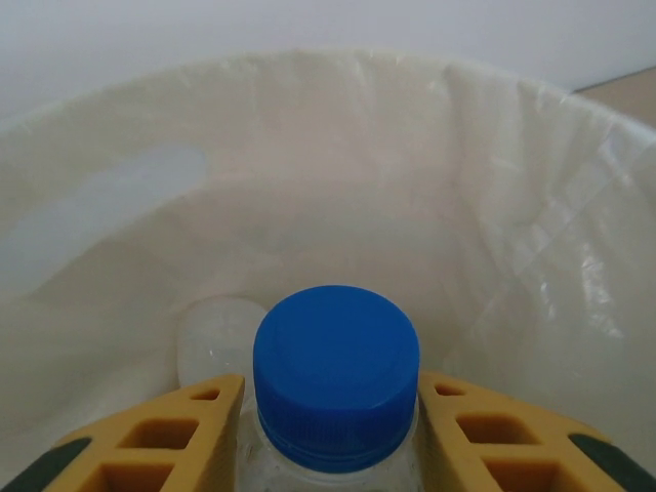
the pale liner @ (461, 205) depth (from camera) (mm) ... 164
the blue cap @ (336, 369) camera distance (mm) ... 69
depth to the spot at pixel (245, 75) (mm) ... 138
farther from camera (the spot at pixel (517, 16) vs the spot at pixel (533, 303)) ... spot at pixel (517, 16)
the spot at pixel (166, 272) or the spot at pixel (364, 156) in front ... spot at pixel (364, 156)
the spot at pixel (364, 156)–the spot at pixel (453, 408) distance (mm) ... 115
